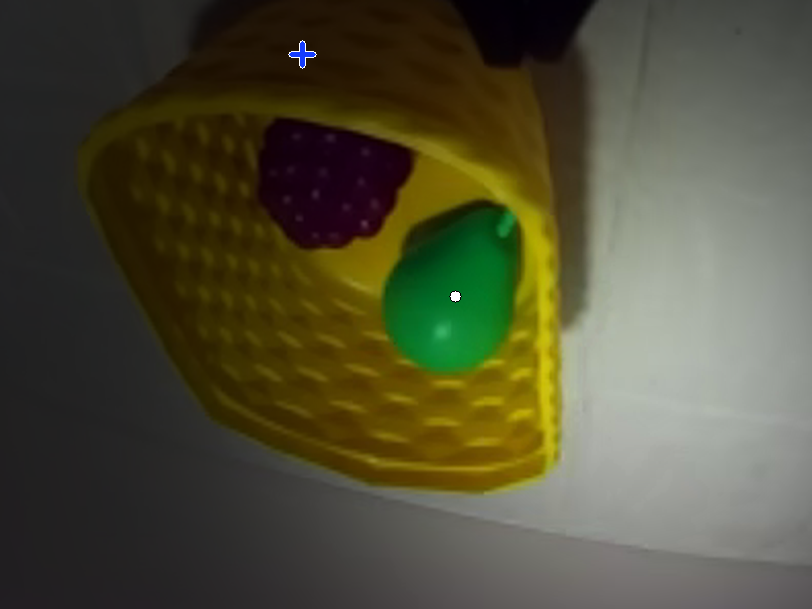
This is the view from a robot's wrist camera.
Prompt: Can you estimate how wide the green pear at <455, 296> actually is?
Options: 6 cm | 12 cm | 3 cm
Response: 6 cm

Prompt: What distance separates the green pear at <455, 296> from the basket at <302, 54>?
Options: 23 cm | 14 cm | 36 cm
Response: 14 cm

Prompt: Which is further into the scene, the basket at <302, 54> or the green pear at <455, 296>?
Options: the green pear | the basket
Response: the green pear

